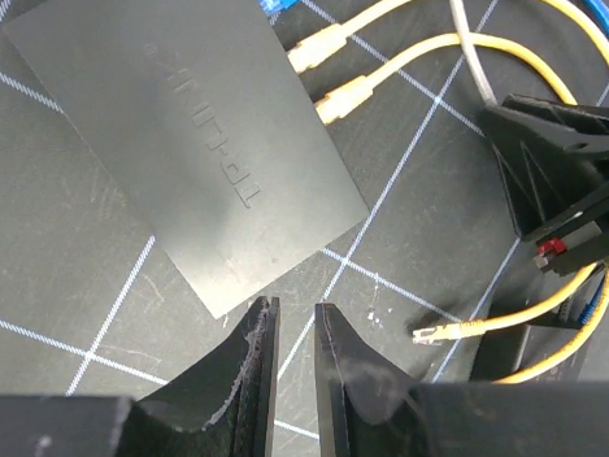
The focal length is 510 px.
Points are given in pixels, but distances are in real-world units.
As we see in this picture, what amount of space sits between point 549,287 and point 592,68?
148 millimetres

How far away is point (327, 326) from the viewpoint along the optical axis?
11.7cm

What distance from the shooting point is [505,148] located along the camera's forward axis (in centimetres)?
27.3

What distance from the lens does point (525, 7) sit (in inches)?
11.97

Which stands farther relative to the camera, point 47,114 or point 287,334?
point 287,334

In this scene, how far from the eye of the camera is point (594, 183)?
0.723ft

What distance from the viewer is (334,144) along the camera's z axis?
0.854ft

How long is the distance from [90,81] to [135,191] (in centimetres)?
5.0

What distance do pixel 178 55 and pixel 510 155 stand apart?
0.570 ft

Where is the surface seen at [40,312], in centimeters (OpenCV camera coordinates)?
(-13.4, 4.3, 25.6)

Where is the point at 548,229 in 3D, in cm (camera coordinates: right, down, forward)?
(11.8, 0.0, 24.4)

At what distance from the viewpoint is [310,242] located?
0.873 feet

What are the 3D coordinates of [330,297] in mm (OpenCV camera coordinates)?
(16, 42, 305)

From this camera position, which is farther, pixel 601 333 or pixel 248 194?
pixel 601 333

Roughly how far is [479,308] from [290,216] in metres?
0.161

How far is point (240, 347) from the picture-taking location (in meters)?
0.103

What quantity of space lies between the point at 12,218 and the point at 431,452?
0.844 ft

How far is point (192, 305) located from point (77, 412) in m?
0.254

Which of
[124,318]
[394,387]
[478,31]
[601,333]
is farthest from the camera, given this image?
[601,333]

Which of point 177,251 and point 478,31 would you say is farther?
point 478,31

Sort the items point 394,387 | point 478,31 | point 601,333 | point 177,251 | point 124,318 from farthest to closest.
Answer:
1. point 601,333
2. point 478,31
3. point 124,318
4. point 177,251
5. point 394,387

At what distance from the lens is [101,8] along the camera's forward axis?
216 millimetres

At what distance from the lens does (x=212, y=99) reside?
237 millimetres
